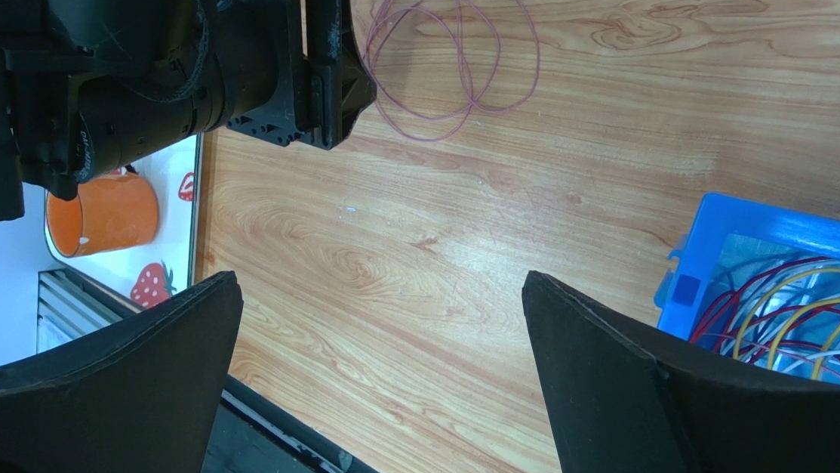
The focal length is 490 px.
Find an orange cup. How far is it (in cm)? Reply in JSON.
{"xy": [105, 221], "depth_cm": 50.3}
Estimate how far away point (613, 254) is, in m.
0.293
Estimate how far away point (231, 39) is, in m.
0.222
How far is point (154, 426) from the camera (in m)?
0.094
